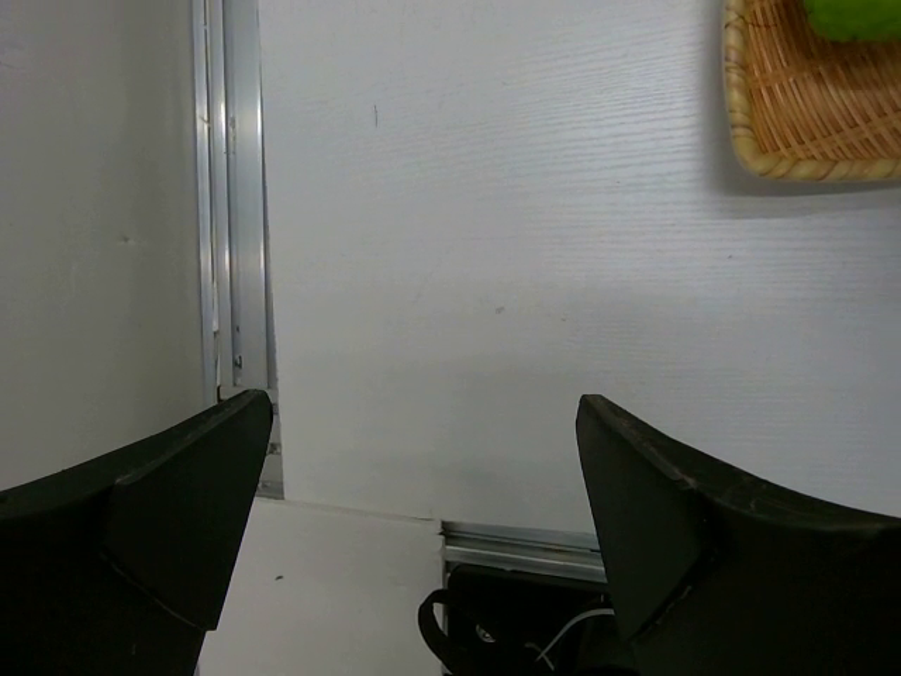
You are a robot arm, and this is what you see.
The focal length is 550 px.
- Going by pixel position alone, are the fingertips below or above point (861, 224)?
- below
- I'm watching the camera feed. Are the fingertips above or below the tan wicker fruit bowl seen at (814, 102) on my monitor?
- below
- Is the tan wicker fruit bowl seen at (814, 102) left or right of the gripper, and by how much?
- 0.177 metres to the right
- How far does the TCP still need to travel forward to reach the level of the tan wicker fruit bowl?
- 0.166 metres
